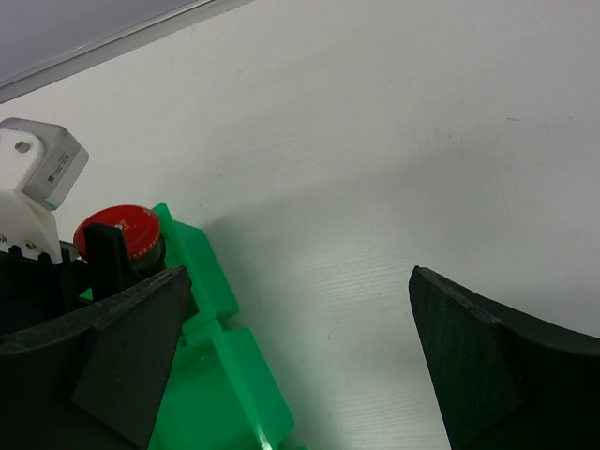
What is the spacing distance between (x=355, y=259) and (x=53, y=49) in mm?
531

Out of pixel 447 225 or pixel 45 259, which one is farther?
pixel 447 225

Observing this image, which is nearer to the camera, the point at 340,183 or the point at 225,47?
the point at 340,183

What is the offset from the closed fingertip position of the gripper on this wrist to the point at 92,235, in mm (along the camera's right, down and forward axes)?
(-124, -13, 73)

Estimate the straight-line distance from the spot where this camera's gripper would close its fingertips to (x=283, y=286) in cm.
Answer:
23.0

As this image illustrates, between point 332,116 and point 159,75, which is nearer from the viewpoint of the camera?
point 332,116

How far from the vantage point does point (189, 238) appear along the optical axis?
356 millimetres

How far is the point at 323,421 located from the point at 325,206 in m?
0.204

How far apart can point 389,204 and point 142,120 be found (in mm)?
329

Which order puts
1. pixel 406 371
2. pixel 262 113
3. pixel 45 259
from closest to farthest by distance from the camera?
pixel 45 259, pixel 406 371, pixel 262 113

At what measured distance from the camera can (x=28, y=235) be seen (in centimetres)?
19.5

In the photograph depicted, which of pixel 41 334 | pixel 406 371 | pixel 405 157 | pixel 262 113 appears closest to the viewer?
pixel 41 334

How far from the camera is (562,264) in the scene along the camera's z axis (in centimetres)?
30.6

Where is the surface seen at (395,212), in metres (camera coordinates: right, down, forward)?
(0.095, -0.011, 0.356)

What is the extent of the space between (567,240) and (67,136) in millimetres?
374

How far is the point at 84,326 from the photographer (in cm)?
8.3

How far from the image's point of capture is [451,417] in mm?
108

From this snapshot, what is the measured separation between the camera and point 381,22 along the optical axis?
15.73 inches

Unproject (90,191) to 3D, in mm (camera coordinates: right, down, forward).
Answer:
(-267, -41, 474)

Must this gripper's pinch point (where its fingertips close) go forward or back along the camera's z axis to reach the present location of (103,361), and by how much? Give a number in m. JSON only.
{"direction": "back", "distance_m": 0.063}

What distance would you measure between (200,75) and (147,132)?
0.098 meters

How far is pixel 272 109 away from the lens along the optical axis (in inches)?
16.47

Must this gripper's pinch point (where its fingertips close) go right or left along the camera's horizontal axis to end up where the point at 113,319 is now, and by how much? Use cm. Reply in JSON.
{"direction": "left", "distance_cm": 4.5}

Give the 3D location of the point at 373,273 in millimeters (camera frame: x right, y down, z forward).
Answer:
(73, 47, 351)

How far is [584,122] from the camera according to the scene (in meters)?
0.321

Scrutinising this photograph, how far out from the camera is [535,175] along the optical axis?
0.325 metres

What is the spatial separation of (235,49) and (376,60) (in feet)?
0.572
